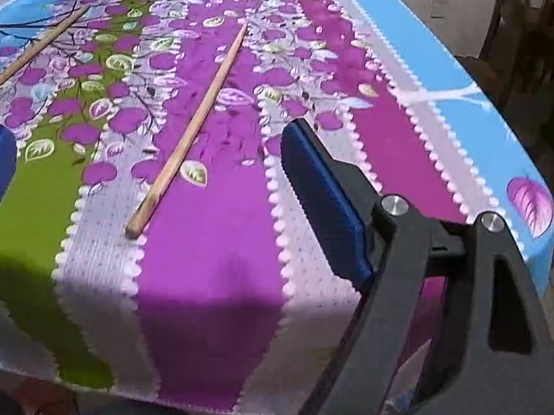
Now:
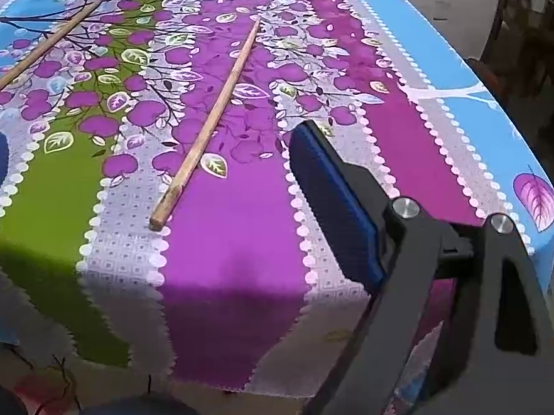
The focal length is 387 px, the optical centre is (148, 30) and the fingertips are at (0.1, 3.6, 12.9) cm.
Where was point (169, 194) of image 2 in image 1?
[147, 201]
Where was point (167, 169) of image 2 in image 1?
[146, 176]
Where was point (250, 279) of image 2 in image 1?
[230, 288]
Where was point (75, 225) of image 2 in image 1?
[52, 233]
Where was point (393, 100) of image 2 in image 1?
[382, 103]
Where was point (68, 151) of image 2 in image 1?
[49, 159]
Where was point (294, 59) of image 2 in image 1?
[281, 63]
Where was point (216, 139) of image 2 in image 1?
[197, 146]
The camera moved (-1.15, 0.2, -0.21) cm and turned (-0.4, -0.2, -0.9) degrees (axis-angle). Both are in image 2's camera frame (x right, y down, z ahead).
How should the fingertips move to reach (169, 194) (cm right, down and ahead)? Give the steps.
Match in image 1: (147, 201)
Lens distortion: too large to triangulate
Estimated depth ≈ 17.0 cm
Right of the camera ≈ 1.0 cm
Down from the camera ≈ 7.7 cm
From the fingertips = (right, down, depth) - fingertips = (1.0, 7.7, 17.0) - (0.1, 3.6, 12.9) = (0.9, 4.1, 4.1) cm
Between the fingers? no
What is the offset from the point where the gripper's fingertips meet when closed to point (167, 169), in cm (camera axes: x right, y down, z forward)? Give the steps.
Match in image 1: (146, 176)
Lens distortion: small
With the camera's turn undone = (146, 176) rotated by (0.4, 0.2, 0.9) degrees = (145, 173)
Shift in x = 145 - 167 = -22 px
Pixels from centre = 145 - 148 = -3 px
Depth = (focal length * move right - pixels from centre * move ahead) / shift = (387 * (-1.15) - (-3) * (-0.21)) / (-22) = (-445.05 - 0.63) / (-22) = -445.68 / (-22) = 20.3 cm
Right of the camera ≈ 1.0 cm
Down from the camera ≈ 7.7 cm
From the fingertips = (right, down, depth) - fingertips = (1.0, 7.7, 20.3) - (0.1, 3.6, 12.9) = (0.9, 4.1, 7.4) cm
Between the fingers? no
